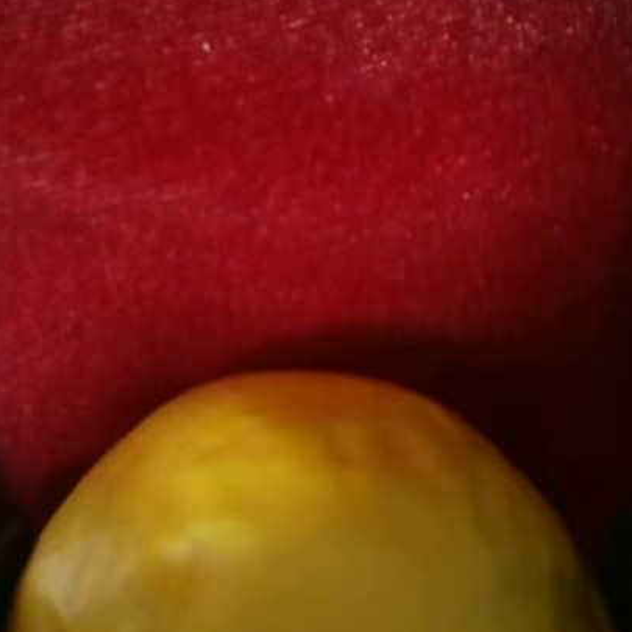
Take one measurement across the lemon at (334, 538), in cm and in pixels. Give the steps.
True size ≈ 5.4 cm
Edge pixels: (39, 538), (568, 538)
Size in pixels = 568 - 39 = 529 px
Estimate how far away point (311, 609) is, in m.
0.080
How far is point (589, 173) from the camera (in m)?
0.110
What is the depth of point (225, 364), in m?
0.120
